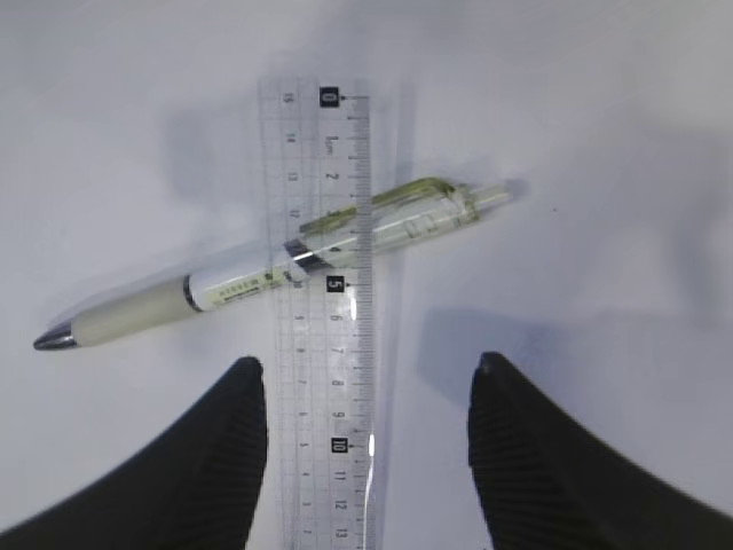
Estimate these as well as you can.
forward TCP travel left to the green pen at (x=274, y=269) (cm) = 4.4
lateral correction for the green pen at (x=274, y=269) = left
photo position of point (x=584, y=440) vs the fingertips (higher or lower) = lower
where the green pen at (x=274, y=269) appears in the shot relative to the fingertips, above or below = above
